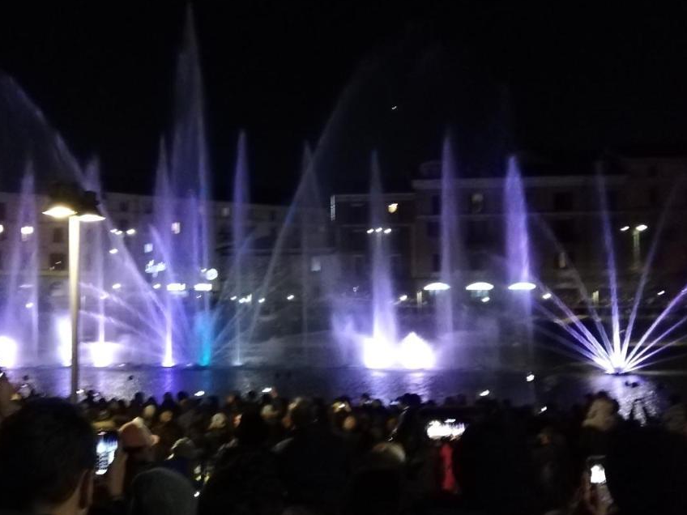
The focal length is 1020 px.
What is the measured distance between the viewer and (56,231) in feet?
249

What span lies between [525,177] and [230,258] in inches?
817

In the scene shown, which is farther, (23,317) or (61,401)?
(23,317)

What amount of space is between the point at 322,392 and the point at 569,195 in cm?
4462

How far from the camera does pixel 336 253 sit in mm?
71275

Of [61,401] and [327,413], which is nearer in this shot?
[61,401]

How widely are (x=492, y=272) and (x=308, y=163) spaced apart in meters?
23.2

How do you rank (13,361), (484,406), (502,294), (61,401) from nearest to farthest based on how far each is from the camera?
(61,401) → (484,406) → (13,361) → (502,294)

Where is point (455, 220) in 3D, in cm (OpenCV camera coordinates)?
(751, -247, 6886)

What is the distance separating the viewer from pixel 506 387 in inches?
1212

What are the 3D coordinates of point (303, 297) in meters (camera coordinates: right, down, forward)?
(-2.11, 2.11, 53.45)

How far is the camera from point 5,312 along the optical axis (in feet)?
168

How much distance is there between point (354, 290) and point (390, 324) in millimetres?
19282

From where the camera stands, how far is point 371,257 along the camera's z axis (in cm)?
6940

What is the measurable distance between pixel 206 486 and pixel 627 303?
58.9m

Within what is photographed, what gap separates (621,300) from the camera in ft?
202

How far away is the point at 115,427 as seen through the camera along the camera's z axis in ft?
34.1

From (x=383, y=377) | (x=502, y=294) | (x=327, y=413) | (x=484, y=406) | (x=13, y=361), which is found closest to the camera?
(x=327, y=413)

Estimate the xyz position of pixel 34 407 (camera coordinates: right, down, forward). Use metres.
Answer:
(-0.82, 0.40, 2.68)

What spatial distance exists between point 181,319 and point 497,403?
2684 cm

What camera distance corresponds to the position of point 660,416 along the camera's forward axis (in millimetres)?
8995

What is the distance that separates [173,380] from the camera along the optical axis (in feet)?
95.9

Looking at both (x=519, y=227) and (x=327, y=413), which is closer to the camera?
(x=327, y=413)
